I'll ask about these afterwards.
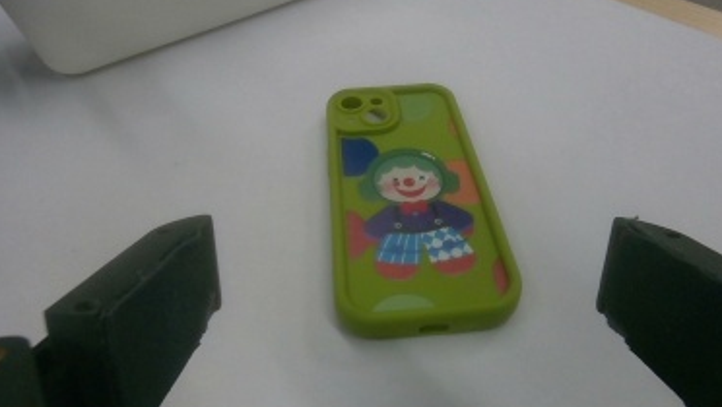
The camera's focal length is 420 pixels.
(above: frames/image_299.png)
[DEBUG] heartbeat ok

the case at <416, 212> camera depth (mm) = 190
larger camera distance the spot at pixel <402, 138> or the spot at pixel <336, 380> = spot at pixel <402, 138>
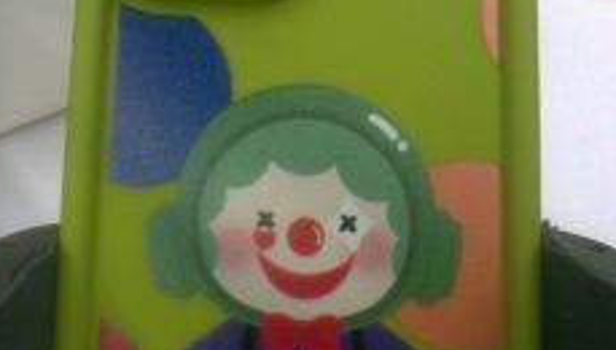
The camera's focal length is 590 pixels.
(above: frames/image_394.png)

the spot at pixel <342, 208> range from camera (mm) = 83
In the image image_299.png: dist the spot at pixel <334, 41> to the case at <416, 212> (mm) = 179
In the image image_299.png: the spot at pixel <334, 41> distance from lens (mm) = 311
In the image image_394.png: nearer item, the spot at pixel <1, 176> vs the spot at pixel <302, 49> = spot at pixel <302, 49>
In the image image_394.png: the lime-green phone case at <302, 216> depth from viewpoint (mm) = 82
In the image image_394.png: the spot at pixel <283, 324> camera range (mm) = 82
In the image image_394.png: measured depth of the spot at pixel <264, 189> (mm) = 82
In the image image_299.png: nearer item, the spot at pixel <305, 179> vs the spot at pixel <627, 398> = spot at pixel <627, 398>
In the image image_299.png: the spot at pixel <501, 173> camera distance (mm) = 221
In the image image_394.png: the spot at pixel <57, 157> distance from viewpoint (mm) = 257
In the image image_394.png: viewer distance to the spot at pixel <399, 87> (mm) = 87
